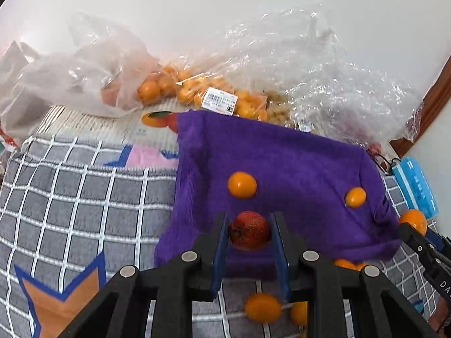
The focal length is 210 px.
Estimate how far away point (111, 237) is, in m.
0.166
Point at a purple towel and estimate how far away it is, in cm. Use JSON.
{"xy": [304, 173], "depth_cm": 31.6}
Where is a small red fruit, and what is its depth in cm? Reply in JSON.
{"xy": [249, 232], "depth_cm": 10.6}
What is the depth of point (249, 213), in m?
0.118
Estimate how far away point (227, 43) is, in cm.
28.2
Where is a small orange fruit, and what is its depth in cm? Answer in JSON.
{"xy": [262, 307], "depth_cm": 15.5}
